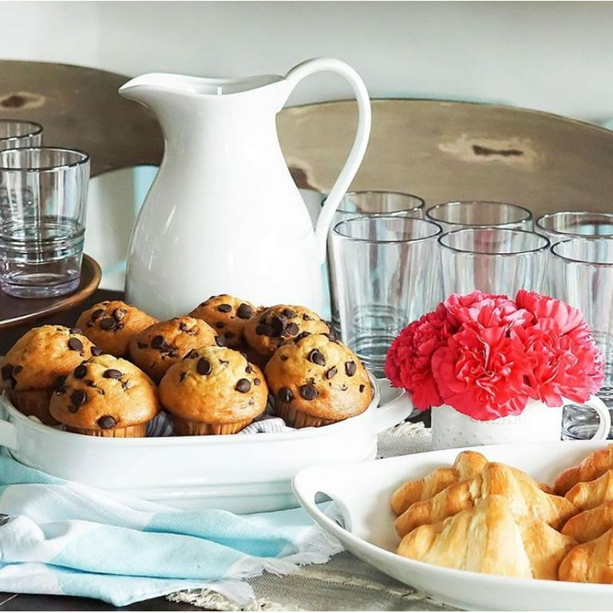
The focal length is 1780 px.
| depth gap the clear drinking glass at [383, 280] vs the croissant at [483, 488] (centimeters) | 35 |
| point [270, 282] distance to camera (centimeters) | 149 |
| the chocolate chip muffin at [106, 399]/the white ceramic pitcher at [229, 195] farther from lens | white ceramic pitcher |
| true distance the croissant at [483, 488] to the clear drinking glass at [383, 280] (centimeters) | 38 |
| point [290, 44] behind the paper muffin liner at [112, 431] (depth) (centimeters) | 52 |
| camera proximity point [559, 35] vs point [431, 358] | point [431, 358] |
| Distance (the paper muffin liner at [112, 431], the white ceramic pitcher at [229, 195]) (centimeters) | 29 |
